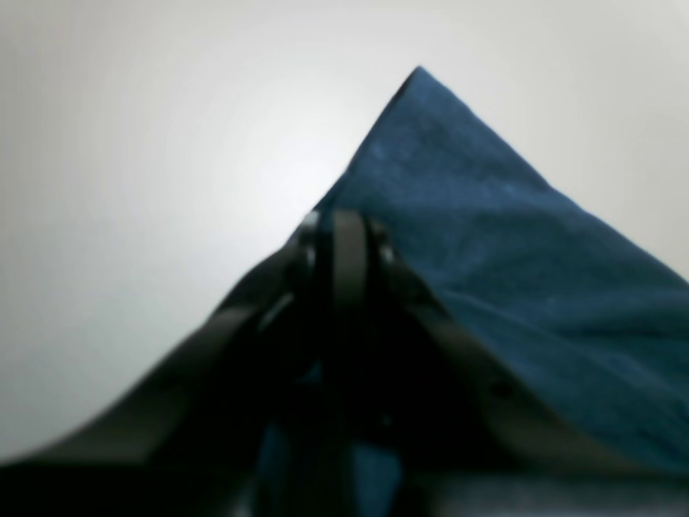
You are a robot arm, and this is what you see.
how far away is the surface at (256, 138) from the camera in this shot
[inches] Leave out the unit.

5.6

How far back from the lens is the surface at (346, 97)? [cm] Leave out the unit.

15.8

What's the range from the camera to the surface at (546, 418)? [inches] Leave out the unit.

2.3

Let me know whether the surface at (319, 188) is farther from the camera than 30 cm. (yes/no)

No.

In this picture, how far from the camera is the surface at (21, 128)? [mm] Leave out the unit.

118

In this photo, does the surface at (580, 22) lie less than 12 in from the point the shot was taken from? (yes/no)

Yes.

